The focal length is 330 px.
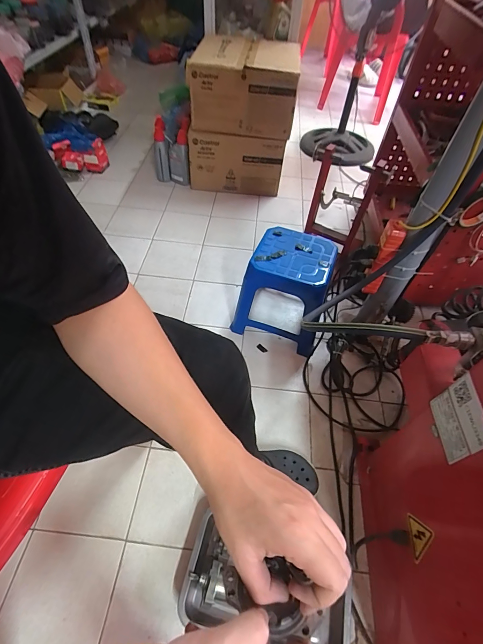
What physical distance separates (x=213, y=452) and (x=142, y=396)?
80mm

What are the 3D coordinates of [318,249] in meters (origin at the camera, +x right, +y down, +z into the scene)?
(0.218, -0.205, 0.948)

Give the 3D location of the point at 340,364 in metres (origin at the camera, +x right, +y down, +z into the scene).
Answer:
(0.302, 0.133, 0.997)

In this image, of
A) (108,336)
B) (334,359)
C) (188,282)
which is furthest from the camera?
(188,282)

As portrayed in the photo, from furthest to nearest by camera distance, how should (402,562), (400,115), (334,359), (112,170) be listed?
(112,170) → (400,115) → (334,359) → (402,562)

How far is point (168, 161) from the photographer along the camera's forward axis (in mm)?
1598

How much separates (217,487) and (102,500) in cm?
61.9

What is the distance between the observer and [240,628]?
203 mm

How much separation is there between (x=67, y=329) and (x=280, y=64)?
4.524 ft

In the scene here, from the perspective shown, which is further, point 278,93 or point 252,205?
point 252,205

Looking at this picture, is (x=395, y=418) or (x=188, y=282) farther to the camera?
(x=188, y=282)

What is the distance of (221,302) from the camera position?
1169mm

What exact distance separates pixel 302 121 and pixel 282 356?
1.935 meters

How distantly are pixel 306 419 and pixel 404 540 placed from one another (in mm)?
361

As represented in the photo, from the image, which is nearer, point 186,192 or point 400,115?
point 400,115

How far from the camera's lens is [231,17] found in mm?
1824

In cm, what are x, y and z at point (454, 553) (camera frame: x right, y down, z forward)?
(47.1, 51.3, 70.7)

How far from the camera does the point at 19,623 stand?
582 mm

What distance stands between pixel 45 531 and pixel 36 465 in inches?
18.99

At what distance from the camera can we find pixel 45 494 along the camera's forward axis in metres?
0.400

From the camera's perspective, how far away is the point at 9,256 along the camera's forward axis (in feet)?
0.778

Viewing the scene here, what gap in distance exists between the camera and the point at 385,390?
0.957 meters

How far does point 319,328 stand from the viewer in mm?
571
